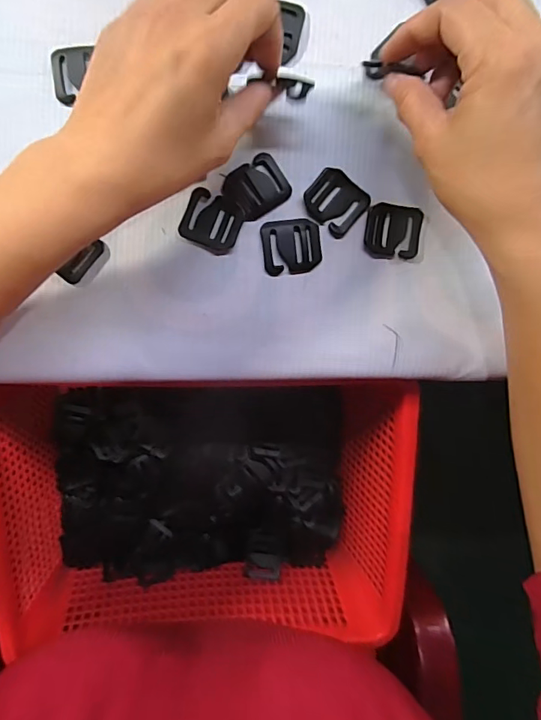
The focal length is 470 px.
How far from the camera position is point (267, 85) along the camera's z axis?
228 mm

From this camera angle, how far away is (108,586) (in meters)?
0.405

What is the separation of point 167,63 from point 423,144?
0.127 metres

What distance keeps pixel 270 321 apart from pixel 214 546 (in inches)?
9.56

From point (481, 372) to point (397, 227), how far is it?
0.345 feet

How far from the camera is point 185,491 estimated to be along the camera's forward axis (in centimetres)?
41.4

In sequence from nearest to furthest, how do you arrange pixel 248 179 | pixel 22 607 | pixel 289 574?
pixel 248 179
pixel 22 607
pixel 289 574

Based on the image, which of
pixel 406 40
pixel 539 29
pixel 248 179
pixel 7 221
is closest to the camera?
pixel 7 221

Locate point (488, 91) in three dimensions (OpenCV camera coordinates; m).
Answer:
(0.090, -0.115, 0.197)

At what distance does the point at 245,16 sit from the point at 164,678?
0.943 feet

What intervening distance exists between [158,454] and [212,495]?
6.1cm

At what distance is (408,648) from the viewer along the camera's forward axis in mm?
475

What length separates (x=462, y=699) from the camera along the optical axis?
480mm

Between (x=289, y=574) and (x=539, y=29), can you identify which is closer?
(x=539, y=29)

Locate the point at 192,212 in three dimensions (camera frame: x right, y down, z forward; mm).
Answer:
(-48, -89, 266)

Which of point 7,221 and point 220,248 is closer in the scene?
point 7,221

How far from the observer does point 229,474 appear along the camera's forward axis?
413 millimetres

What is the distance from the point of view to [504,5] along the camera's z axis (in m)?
0.205

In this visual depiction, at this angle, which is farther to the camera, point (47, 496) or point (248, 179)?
point (47, 496)

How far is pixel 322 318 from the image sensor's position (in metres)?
0.286

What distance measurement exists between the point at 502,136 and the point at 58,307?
0.239 meters

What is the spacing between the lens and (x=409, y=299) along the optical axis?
0.292 metres

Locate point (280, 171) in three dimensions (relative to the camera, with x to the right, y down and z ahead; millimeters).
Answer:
(4, -114, 269)
